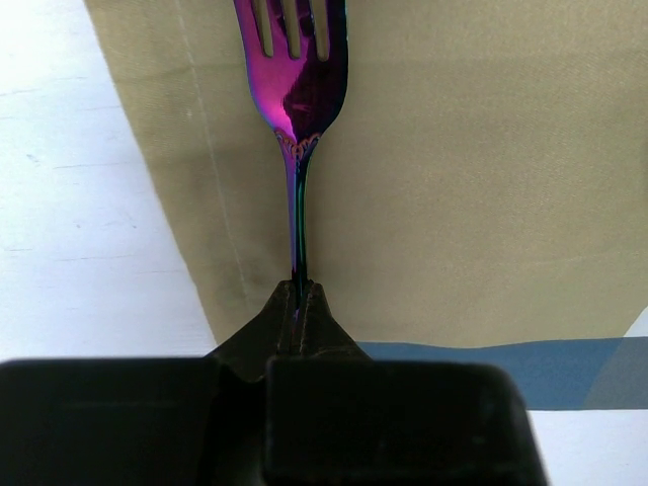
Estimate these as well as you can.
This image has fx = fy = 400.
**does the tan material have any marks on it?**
yes, there's a thin pale crease line running down its left side.

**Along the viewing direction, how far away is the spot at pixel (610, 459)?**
The camera sees the spot at pixel (610, 459) at a depth of 27.1 centimeters.

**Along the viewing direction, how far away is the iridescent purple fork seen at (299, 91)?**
The range from the camera to the iridescent purple fork seen at (299, 91) is 10.2 centimeters.

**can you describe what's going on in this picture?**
a dark gripper at the bottom is closed around or right at the handle of a shiny purple fork. behind it is a tan sheet of material with a blue strip along its lower edge, on a white surface.

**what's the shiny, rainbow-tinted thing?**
a metal fork

